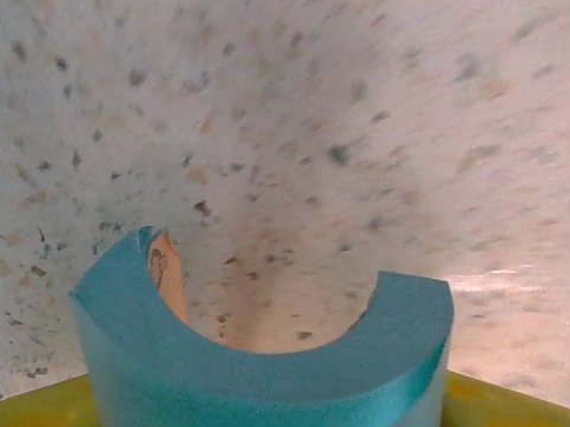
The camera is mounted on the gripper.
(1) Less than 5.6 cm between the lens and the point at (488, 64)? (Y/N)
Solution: N.
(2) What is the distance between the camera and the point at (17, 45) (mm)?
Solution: The point at (17, 45) sits about 77 mm away.
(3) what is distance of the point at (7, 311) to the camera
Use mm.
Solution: Looks like 95 mm.
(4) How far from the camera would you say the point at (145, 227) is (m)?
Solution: The depth is 0.089 m.
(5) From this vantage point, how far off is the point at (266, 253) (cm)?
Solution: The depth is 9.2 cm.
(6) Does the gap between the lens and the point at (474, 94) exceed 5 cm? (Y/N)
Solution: Y.
